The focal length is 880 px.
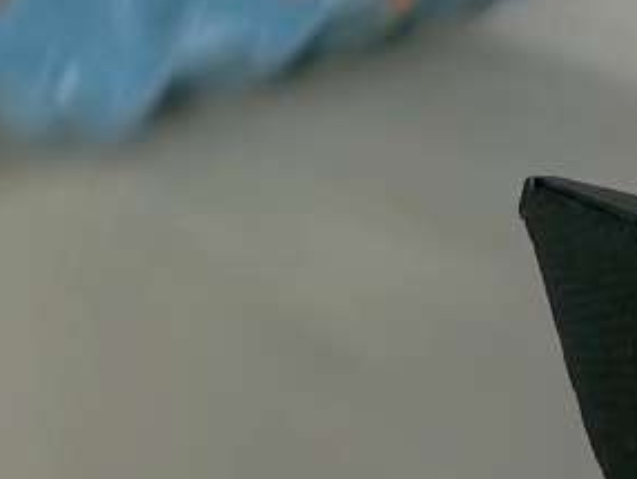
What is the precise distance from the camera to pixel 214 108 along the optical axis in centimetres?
22.2

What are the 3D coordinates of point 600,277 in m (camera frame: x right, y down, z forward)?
(0.027, 0.003, 0.093)

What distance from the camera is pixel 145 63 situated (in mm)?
189

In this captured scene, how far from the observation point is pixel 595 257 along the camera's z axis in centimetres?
9.4

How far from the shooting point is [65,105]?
0.568ft

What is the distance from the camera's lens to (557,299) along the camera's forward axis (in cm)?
10.3

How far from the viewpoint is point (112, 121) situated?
18.2 centimetres

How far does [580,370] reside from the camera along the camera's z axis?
99 mm

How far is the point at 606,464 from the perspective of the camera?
93 millimetres

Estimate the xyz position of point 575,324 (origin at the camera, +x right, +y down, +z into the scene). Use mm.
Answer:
(26, 9, 99)

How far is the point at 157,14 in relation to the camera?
20.4 cm

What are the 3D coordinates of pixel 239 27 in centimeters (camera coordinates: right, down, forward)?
(-1.9, -5.1, 20.9)
